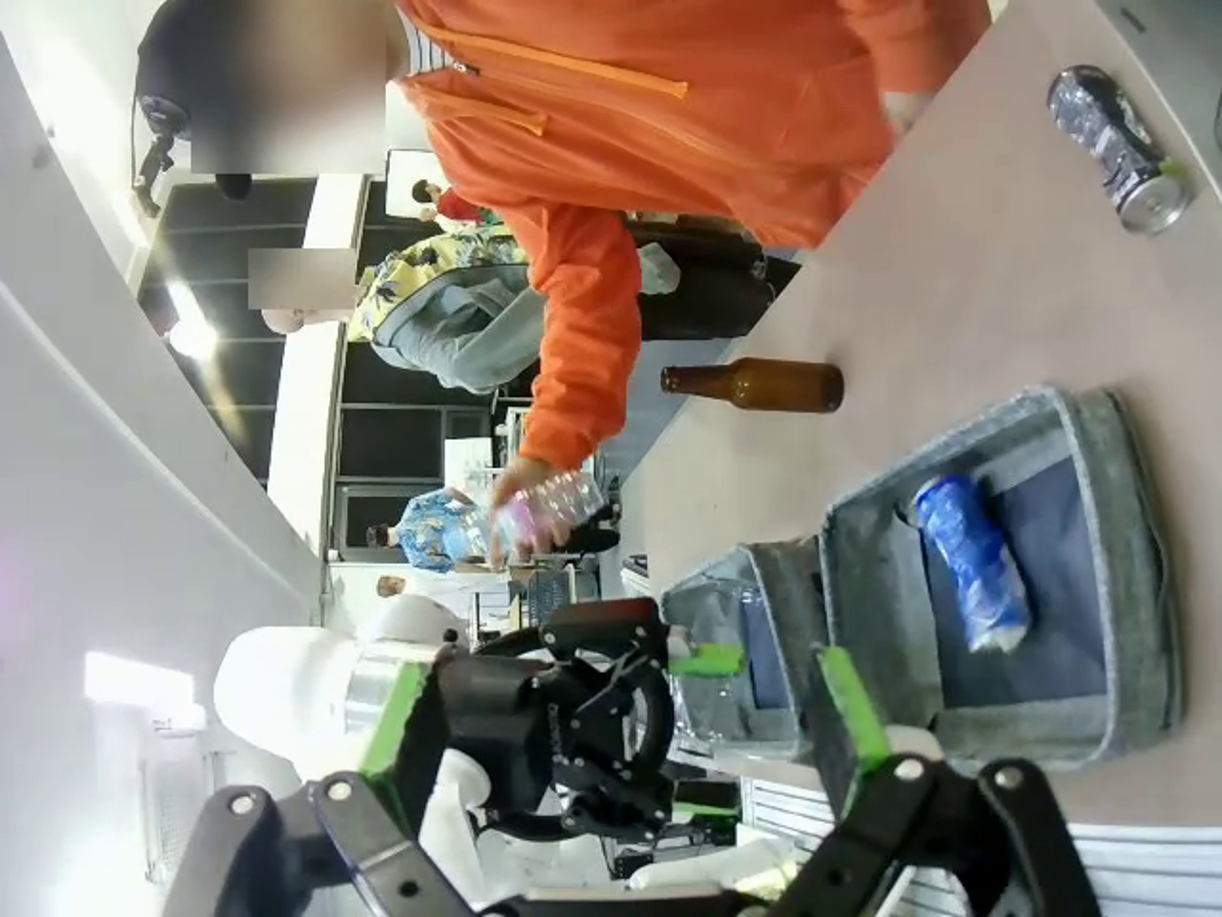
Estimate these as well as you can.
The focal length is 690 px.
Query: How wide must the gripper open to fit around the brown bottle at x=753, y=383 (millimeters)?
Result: Best guess: 52 millimeters.
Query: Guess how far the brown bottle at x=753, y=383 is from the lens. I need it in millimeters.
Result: 673 millimeters, roughly.
